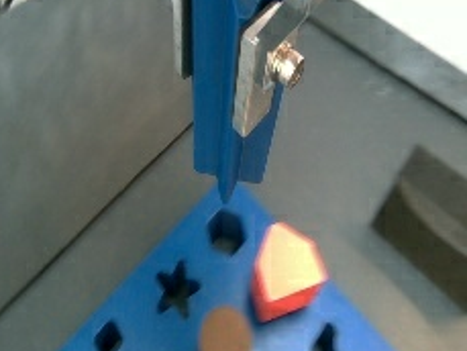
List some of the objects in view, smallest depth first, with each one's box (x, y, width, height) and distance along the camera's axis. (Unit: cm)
red block: [251, 222, 77, 100]; 27.1 cm
dark brown block: [373, 147, 94, 161]; 34.2 cm

